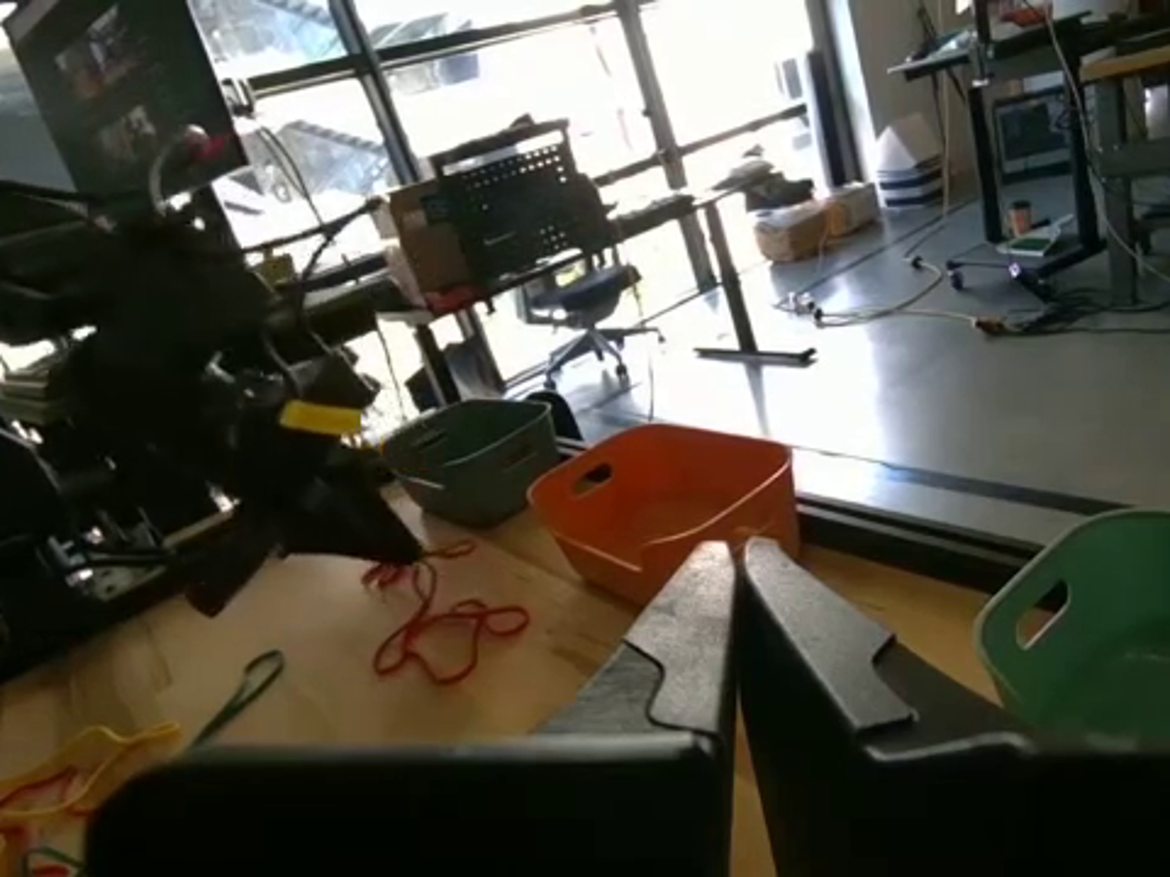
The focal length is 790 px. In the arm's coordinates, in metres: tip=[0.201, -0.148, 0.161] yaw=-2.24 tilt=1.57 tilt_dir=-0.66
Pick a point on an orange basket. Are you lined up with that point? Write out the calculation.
Orange basket: at (666, 488)
Where the gripper would land if lowered vertically: below the picture
Gap right in the picture ≈ -0.056 m
Gap up in the picture ≈ 0.377 m
Picture right, in the arm's axes = (cos(yaw), sin(yaw)) = (cos(-2.24), sin(-2.24)) = (-0.620, -0.784)
Picture up, in the arm's axes = (-sin(yaw), cos(yaw)) = (0.784, -0.620)
Move = gap right × picture right + gap up × picture up = -0.056 × (-0.620, -0.784) + 0.377 × (0.784, -0.620) = (0.330, -0.190) m
Goal = tip + move = (0.201, -0.148) + (0.330, -0.190) = (0.531, -0.338) m
Distance to move = √(0.330² + (-0.190)²) = 0.381 m
Lined up (within 0.02 m)? 0.381 ≥ 0.02, so no
